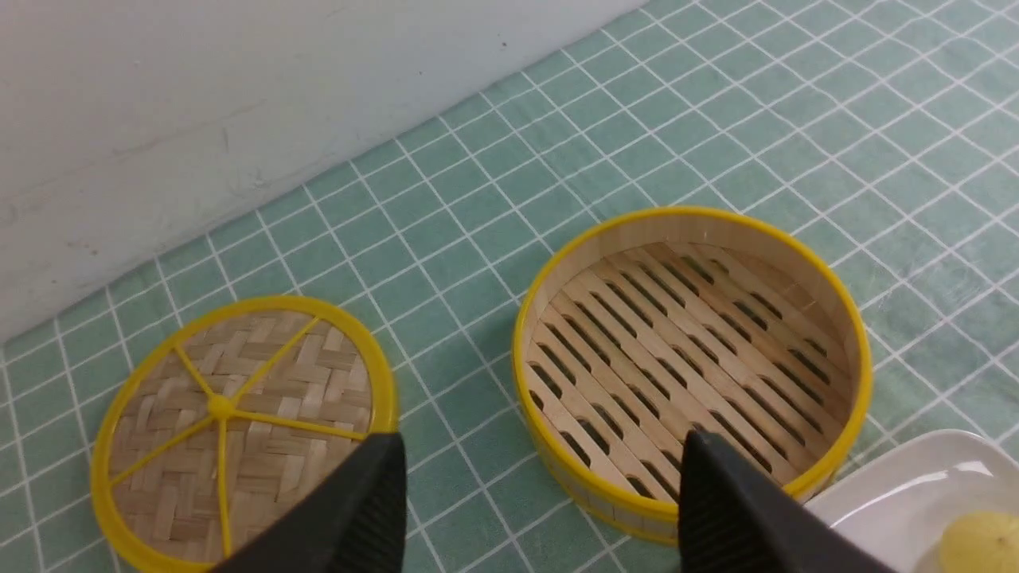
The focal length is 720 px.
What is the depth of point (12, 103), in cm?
49.7
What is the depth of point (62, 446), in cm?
56.1
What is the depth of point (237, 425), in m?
0.512
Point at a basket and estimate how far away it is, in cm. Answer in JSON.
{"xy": [688, 333], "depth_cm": 50.7}
